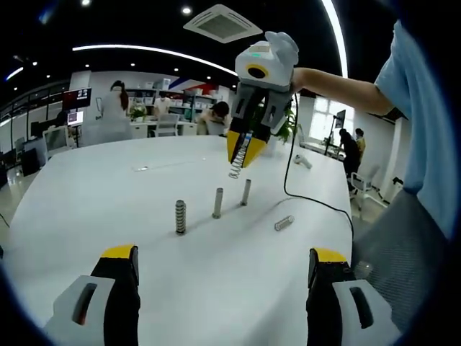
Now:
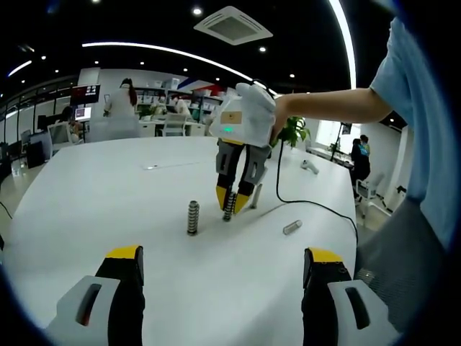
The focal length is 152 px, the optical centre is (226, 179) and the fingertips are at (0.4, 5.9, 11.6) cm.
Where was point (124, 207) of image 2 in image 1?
[117, 210]
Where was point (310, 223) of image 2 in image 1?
[302, 218]
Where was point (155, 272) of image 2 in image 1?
[150, 273]
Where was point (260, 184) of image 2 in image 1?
[248, 180]
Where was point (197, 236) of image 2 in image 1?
[186, 235]
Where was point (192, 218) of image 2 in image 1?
[180, 218]
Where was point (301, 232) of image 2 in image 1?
[294, 227]
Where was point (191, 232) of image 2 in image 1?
[180, 231]
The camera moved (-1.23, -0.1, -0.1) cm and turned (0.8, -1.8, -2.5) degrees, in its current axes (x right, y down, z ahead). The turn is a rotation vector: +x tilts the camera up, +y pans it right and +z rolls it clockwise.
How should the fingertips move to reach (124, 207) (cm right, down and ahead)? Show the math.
Match in image 1: (117, 210)
Lens distortion: too large to triangulate
Depth ≈ 24.2 cm
Right of the camera ≈ -19.6 cm
Down from the camera ≈ 5.5 cm
Offset = (right, down, depth) - fingertips = (-19.6, 5.5, 24.2) - (0.4, 5.9, 11.6) = (-20.0, -0.4, 12.6) cm
Between the fingers? no
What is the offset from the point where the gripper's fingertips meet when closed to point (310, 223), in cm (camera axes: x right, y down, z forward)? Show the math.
Match in image 1: (302, 218)
Lens distortion: too large to triangulate
Depth ≈ 29.9 cm
Right of the camera ≈ 19.0 cm
Down from the camera ≈ 10.1 cm
Offset = (right, down, depth) - fingertips = (19.0, 10.1, 29.9) - (0.4, 5.9, 11.6) = (18.6, 4.2, 18.3) cm
Between the fingers? no
